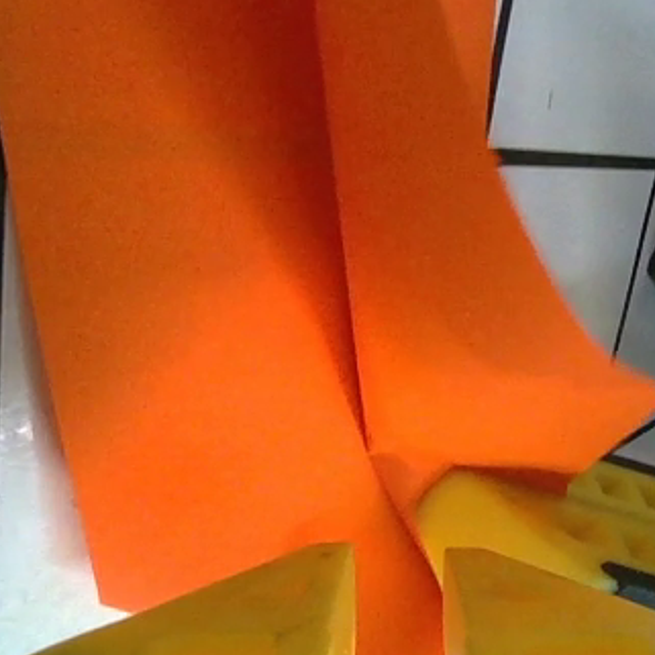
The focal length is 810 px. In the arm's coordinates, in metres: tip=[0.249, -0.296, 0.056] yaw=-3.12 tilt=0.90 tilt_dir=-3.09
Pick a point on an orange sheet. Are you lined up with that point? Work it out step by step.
Orange sheet: at (194, 35)
Spot straight below the gripper: (162, 444)
Error right in the image ≈ 0.013 m
Error up in the image ≈ 0.057 m
Image right, in the arm's axes = (cos(yaw), sin(yaw)) = (cos(-3.12), sin(-3.12)) = (-1.000, -0.022)
Image up, in the arm's axes = (-sin(yaw), cos(yaw)) = (0.022, -1.000)
Move = error right × image right + error up × image up = 0.013 × (-1.000, -0.022) + 0.057 × (0.022, -1.000) = (-0.012, -0.057) m
Goal = tip + move = (0.249, -0.296) + (-0.012, -0.057) = (0.237, -0.353) m
Distance to move = √((-0.012)² + (-0.057)²) = 0.058 m
Lined up (within 0.02 m)? 0.058 ≥ 0.02, so no
